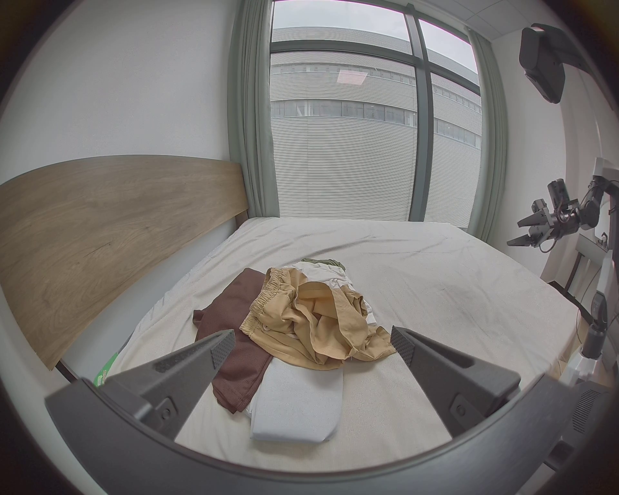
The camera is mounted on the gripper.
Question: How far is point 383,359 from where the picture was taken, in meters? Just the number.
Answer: 0.31

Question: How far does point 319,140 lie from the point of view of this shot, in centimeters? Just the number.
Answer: 129

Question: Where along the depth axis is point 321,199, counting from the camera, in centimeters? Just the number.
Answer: 147

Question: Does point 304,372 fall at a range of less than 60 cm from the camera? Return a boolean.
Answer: True

